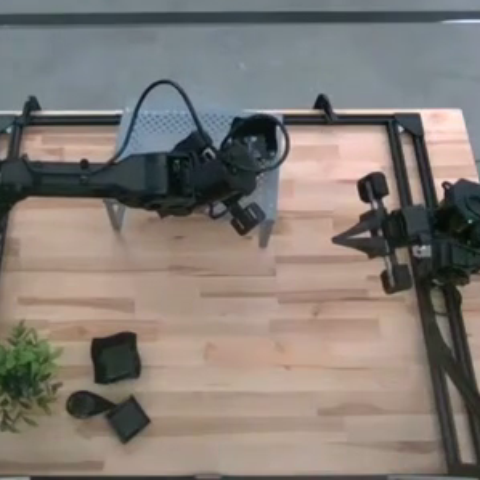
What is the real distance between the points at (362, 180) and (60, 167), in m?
0.477
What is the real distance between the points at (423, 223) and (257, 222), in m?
0.237
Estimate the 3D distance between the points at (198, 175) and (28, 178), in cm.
22.4
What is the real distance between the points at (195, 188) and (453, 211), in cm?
38.1
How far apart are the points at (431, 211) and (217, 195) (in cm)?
36.1
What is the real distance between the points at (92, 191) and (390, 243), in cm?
46.1
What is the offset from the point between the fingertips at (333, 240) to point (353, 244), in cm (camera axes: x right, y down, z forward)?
3.0, 0.7, -0.7
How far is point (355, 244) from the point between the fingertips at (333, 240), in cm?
3.4
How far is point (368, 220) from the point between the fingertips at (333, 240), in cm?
6.2
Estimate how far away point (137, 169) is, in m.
0.690
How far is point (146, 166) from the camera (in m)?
0.692
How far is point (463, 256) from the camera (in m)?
0.899
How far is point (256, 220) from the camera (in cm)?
78.9
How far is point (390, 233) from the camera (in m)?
0.808
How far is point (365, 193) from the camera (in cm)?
85.4
